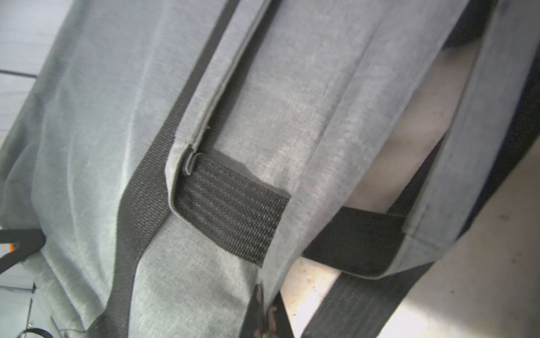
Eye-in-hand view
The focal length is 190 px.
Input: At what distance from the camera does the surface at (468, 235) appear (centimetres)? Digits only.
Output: 9.7
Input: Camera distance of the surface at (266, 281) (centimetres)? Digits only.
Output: 9.8
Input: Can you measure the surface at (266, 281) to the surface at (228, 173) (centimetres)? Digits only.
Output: 5.6
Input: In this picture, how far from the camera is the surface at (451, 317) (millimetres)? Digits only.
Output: 99
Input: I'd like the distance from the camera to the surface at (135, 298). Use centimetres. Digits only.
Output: 11.5
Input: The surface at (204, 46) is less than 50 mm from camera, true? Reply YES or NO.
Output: NO.
